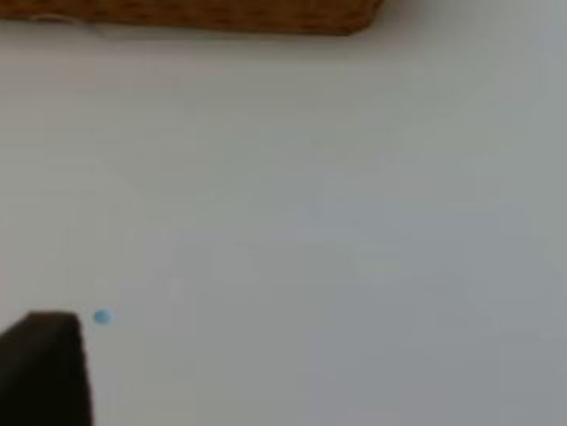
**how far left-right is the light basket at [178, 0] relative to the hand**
Should be 4.8 in to the left.

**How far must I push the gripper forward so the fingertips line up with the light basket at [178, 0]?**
15.6 in more.

